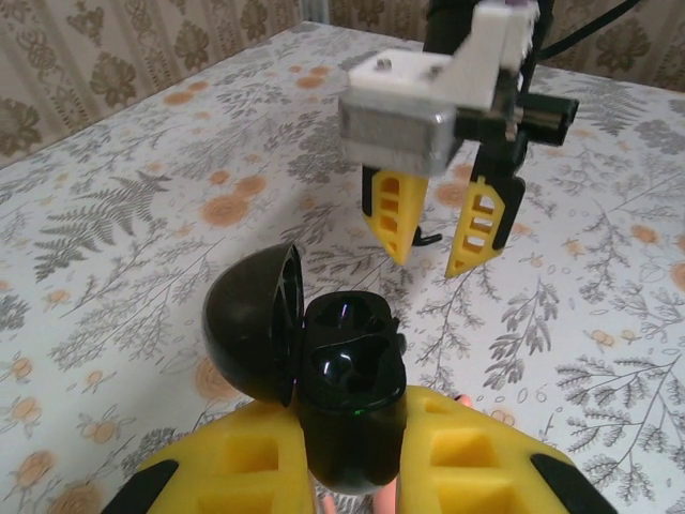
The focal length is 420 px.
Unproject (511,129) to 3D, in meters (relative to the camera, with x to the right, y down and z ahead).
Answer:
(0.054, -0.042, 0.136)

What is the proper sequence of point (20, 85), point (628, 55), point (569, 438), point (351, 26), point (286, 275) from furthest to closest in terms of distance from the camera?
point (351, 26)
point (628, 55)
point (20, 85)
point (569, 438)
point (286, 275)

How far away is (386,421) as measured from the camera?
6.9 cm

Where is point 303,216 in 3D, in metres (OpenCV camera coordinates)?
(-0.040, -0.038, 0.386)

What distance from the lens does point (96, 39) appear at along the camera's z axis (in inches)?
20.84

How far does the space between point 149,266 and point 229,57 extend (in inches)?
19.73

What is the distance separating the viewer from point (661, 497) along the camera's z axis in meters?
0.22

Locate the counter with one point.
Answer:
(162, 214)

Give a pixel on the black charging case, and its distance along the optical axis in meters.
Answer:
(347,390), 0.070 meters

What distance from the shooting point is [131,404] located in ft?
0.87

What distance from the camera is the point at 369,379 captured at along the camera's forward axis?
81mm

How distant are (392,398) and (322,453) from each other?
0.053ft

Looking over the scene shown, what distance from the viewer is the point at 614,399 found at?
0.839 ft

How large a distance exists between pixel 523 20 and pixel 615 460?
0.780 ft

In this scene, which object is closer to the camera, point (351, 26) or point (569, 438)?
point (569, 438)

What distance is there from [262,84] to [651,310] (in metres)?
0.53

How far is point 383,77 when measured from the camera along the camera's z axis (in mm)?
144

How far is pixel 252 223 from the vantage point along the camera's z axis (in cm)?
38.3

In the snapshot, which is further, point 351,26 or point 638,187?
point 351,26
